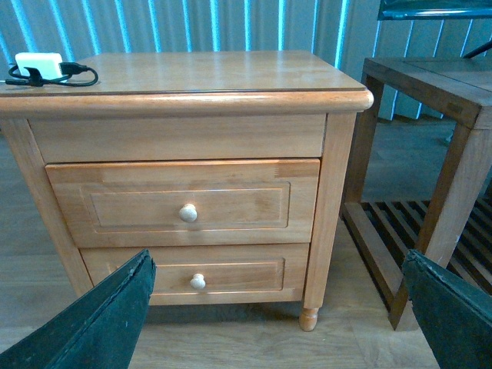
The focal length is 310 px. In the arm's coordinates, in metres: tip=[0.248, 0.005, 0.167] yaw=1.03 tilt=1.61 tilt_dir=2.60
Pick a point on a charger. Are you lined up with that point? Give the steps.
Charger: at (38, 64)
Going straight down, the gripper lands: below the image
Offset right in the image ≈ -0.267 m
Offset up in the image ≈ 0.327 m
Image right, in the arm's axes = (cos(yaw), sin(yaw)) = (cos(1.03), sin(1.03)) = (0.515, 0.857)
Image up, in the arm's axes = (-sin(yaw), cos(yaw)) = (-0.857, 0.515)
Move = offset right * image right + offset up * image up = -0.267 * (0.515, 0.857) + 0.327 * (-0.857, 0.515) = (-0.418, -0.060) m
New position = tip + move = (0.248, 0.005) + (-0.418, -0.060) = (-0.170, -0.055) m
Distance to move = sqrt((-0.418)^2 + (-0.060)^2) = 0.422 m
Lined up (within 0.02 m)? 0.422 >= 0.02, so no
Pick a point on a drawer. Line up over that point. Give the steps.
Drawer: at (185, 203)
Going straight down, the gripper lands: below the image
Offset right in the image ≈ -0.099 m
Offset up in the image ≈ 0.294 m
Image right, in the arm's axes = (cos(yaw), sin(yaw)) = (cos(1.03), sin(1.03)) = (0.515, 0.857)
Image up, in the arm's axes = (-sin(yaw), cos(yaw)) = (-0.857, 0.515)
Move = offset right * image right + offset up * image up = -0.099 * (0.515, 0.857) + 0.294 * (-0.857, 0.515) = (-0.303, 0.067) m
New position = tip + move = (0.248, 0.005) + (-0.303, 0.067) = (-0.055, 0.072) m
Distance to move = sqrt((-0.303)^2 + 0.067^2) = 0.310 m
Already lined up (within 0.02 m)? 0.310 >= 0.02, so no
